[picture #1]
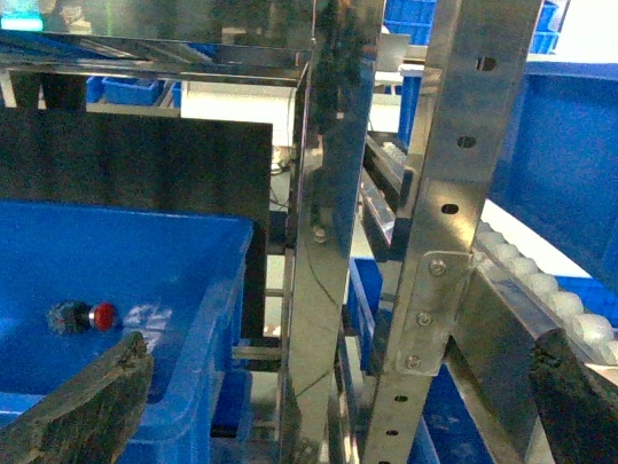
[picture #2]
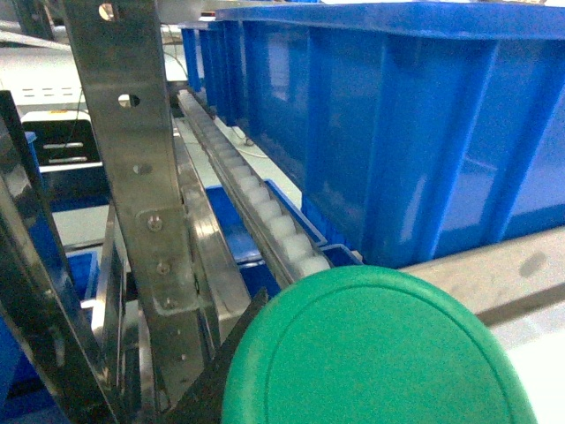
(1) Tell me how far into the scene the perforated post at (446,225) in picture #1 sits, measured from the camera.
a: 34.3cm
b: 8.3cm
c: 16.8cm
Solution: a
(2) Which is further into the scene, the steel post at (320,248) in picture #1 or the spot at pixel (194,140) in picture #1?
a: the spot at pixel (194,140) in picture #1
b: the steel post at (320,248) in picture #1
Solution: a
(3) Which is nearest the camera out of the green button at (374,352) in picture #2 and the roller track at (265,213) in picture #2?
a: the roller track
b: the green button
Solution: b
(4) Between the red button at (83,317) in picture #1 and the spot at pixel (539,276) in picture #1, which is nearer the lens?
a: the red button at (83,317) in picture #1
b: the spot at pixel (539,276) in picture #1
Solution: b
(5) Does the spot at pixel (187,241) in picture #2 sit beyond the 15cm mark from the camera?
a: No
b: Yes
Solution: b
